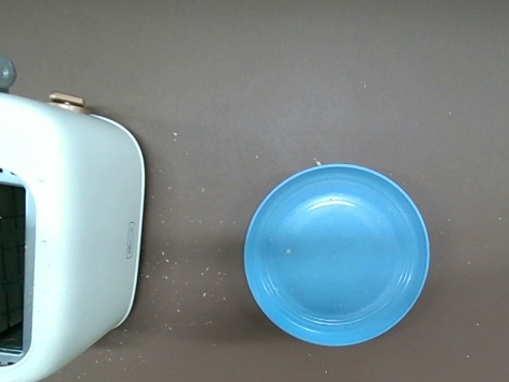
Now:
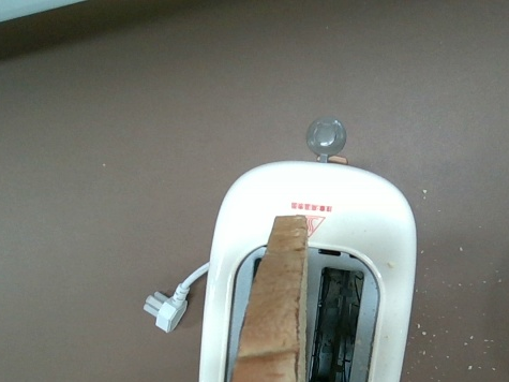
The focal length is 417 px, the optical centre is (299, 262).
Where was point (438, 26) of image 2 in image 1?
out of view
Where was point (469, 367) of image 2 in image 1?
[204, 294]
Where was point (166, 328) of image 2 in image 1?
out of view
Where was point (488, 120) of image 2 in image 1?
[234, 79]
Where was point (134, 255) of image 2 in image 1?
out of view
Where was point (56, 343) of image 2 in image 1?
out of view
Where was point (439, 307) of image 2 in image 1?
[182, 239]
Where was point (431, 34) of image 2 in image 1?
out of view
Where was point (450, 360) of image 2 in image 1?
[189, 286]
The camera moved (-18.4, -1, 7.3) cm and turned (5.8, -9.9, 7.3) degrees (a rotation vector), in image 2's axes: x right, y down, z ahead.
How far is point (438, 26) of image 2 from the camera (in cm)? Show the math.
Match in image 1: out of view, so can't triangulate
Depth by eye: about 37.1 cm
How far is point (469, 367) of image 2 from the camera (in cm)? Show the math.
Match in image 1: (204, 294)
Lens distortion: small
With the camera's turn undone = (204, 294) rotated by (-5.8, 9.9, -7.3) degrees = (284, 343)
Disparity in x = 284 - 469 = -185 px
Pixels from centre = 284 - 299 = -15 px
Depth = (focal length * move right - pixels from centre * move ahead) / disparity = (417 * (-18.4) - (-15) * 7.3) / (-185) = (-7672.8 - (-109.5)) / (-185) = -7563.3 / (-185) = 40.9 cm
